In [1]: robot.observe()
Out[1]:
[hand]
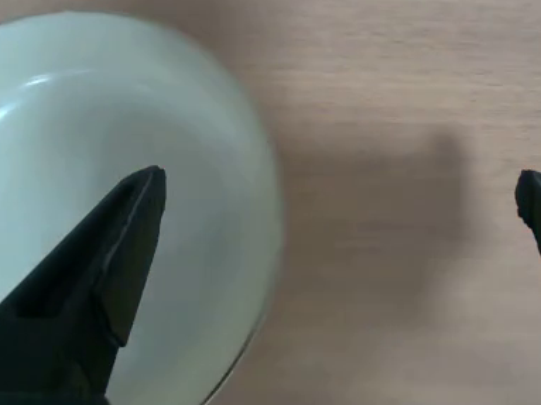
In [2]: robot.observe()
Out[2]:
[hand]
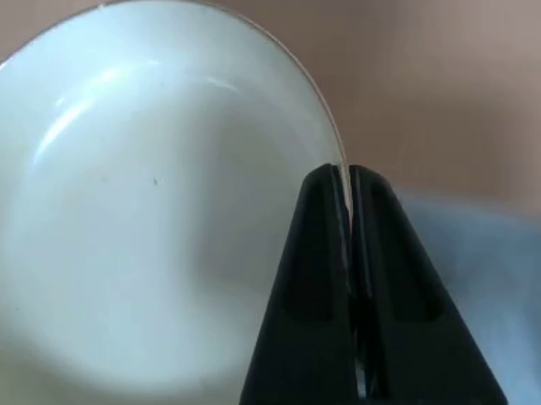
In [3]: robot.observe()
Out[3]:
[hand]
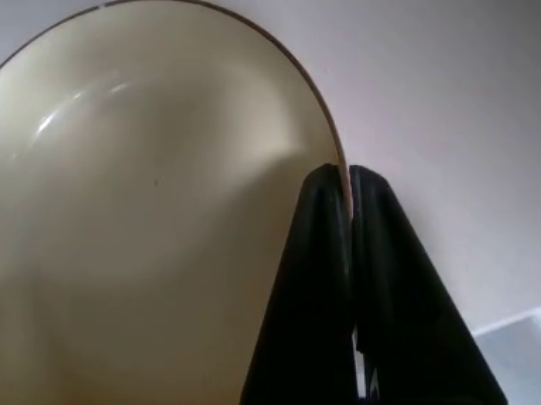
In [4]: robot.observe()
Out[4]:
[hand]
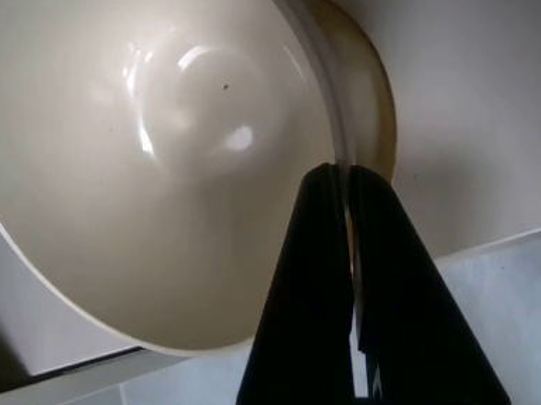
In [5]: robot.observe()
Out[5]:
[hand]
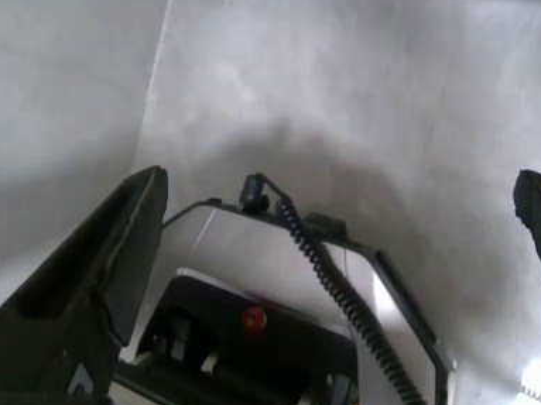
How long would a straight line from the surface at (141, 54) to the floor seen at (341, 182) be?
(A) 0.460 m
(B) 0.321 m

(A) 0.460 m

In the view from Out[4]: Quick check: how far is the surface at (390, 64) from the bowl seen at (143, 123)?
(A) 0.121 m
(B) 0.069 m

(A) 0.121 m

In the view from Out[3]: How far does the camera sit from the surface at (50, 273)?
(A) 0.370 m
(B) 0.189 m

(B) 0.189 m

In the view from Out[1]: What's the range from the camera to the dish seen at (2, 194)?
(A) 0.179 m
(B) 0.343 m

(A) 0.179 m

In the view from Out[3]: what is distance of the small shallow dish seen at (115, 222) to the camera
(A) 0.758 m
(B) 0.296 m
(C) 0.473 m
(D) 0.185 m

(D) 0.185 m

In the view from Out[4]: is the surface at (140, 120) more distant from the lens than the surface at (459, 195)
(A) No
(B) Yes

(B) Yes

